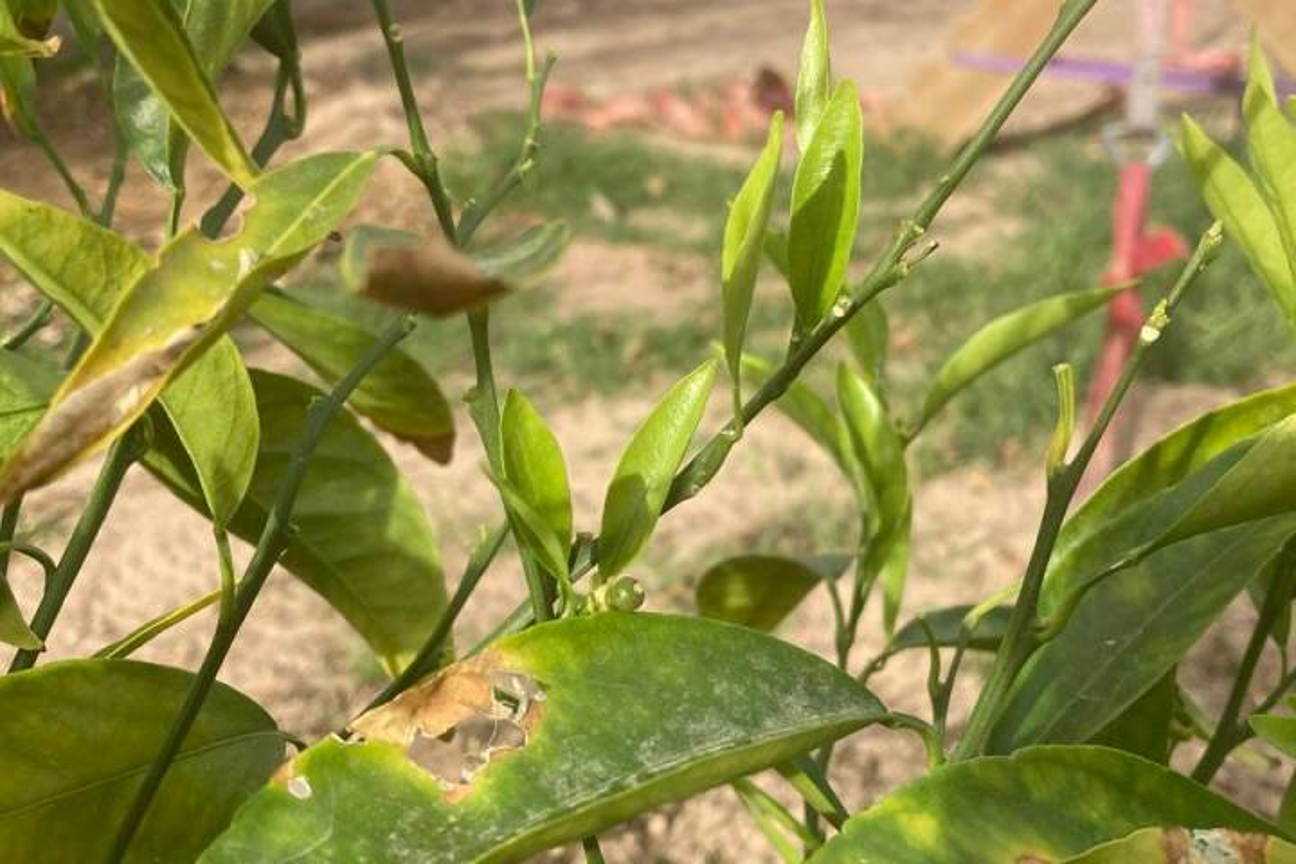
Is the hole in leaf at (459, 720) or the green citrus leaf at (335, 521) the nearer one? The hole in leaf is the nearer one.
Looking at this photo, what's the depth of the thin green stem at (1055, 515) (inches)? Depth: 14.0 inches.
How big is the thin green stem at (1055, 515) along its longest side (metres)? That's around 0.083 metres.
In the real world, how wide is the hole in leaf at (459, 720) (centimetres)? About 1.7 centimetres, judging by the image.
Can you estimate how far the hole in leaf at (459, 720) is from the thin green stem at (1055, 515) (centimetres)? Straight line: 8.6 centimetres.
